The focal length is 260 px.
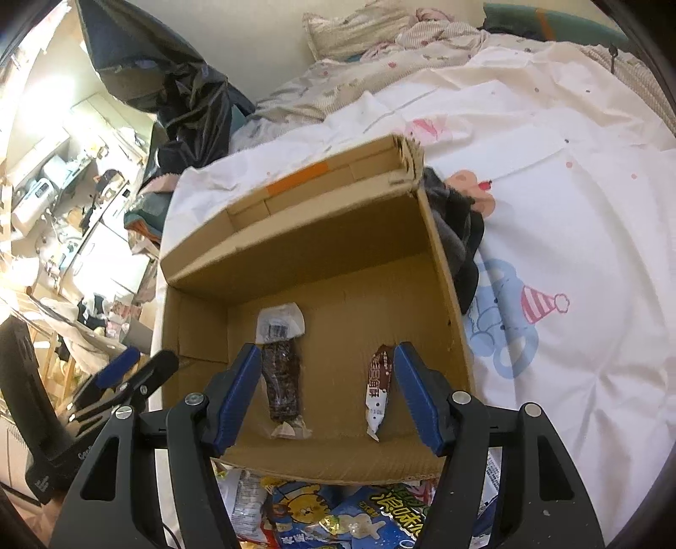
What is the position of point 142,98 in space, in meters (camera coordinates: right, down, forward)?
(-0.754, -0.744, 0.653)

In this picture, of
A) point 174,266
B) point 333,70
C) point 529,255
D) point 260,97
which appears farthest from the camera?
point 260,97

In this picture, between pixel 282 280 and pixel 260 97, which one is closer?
pixel 282 280

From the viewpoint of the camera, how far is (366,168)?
322mm

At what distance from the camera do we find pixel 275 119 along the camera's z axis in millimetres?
784

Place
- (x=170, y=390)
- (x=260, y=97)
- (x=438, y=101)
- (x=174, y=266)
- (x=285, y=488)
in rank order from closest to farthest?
(x=285, y=488) → (x=170, y=390) → (x=174, y=266) → (x=438, y=101) → (x=260, y=97)

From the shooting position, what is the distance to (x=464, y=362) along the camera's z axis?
0.404 feet

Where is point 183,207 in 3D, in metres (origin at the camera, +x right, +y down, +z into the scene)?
(-0.327, -0.168, 0.512)

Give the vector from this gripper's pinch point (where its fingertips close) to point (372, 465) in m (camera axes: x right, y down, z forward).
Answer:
(0.029, 0.087, 0.012)

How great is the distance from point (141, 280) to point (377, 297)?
2.781 m

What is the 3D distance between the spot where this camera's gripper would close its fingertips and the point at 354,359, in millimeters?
125

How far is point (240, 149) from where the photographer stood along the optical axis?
0.750 meters

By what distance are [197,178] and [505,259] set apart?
0.637 meters

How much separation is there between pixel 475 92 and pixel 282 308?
0.546 meters

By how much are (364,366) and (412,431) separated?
7.8 cm

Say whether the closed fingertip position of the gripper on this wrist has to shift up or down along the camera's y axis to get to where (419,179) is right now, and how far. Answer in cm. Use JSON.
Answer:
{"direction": "up", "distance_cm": 10.7}

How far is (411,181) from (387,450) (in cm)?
20.2

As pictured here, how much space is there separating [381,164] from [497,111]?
265 mm

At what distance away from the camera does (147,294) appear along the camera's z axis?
1.991 metres

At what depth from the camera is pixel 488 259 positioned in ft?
0.769

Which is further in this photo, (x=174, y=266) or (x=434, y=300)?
(x=174, y=266)

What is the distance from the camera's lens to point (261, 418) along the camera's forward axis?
262 mm

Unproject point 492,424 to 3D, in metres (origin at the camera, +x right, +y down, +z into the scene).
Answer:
(0.056, 0.048, 0.065)

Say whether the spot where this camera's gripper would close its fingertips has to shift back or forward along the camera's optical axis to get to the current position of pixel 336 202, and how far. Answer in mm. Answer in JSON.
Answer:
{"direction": "forward", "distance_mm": 72}

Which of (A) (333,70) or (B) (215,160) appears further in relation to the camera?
(A) (333,70)

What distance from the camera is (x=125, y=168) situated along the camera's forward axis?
2090 millimetres

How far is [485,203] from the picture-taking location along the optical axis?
0.261 meters
